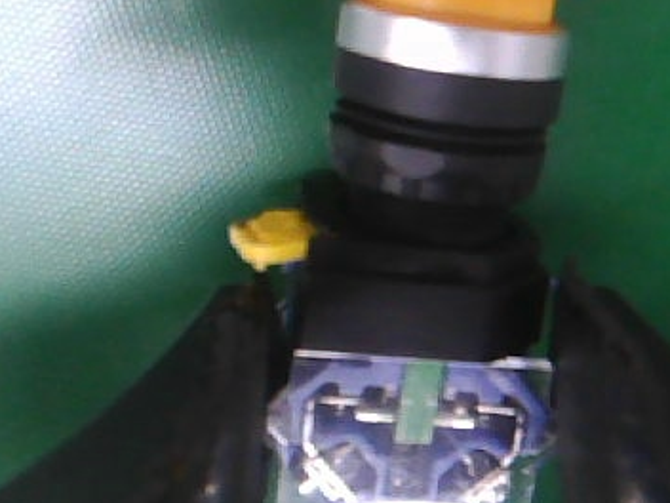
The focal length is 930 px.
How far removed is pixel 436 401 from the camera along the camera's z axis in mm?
131

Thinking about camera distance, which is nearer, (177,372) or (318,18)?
(177,372)

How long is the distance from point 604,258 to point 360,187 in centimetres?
5.9

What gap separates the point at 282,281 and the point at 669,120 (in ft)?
0.231

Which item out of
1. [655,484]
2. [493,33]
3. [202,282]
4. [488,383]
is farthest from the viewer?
[202,282]

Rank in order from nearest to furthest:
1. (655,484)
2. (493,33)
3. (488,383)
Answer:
(655,484) → (493,33) → (488,383)

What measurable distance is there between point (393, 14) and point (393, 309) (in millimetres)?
37

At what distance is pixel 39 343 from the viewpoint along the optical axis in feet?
0.501

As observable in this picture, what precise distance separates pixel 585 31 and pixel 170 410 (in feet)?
0.304

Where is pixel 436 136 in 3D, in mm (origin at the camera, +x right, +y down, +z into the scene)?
(13, -14, 115)

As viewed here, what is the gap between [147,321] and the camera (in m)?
0.154

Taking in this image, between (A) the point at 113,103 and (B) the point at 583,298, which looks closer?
(B) the point at 583,298

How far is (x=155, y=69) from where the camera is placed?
0.141 meters

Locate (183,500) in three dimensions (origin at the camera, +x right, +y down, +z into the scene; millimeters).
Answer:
(-13, 21, 86)

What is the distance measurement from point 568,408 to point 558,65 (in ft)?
0.143

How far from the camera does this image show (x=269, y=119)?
5.72 inches

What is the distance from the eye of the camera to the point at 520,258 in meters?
0.121

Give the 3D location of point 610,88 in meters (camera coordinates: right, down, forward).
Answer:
(0.045, -0.027, 0.150)

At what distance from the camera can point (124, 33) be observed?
0.139 metres

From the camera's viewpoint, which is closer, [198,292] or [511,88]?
[511,88]

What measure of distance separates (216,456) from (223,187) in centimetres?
6.0

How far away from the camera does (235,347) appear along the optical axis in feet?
0.346

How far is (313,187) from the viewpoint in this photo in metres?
0.138
